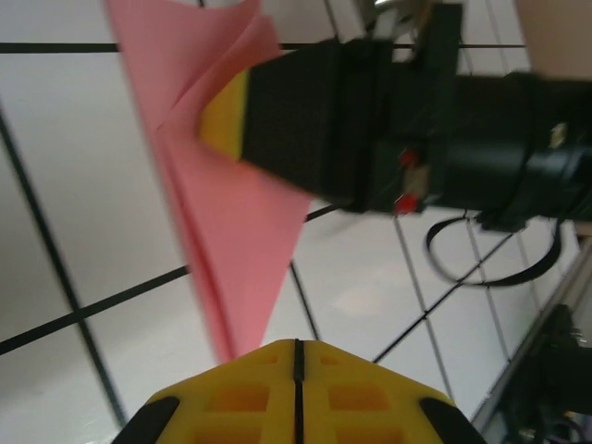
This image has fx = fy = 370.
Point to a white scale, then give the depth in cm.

I don't see a white scale.

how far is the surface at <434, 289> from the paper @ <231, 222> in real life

17.9 centimeters

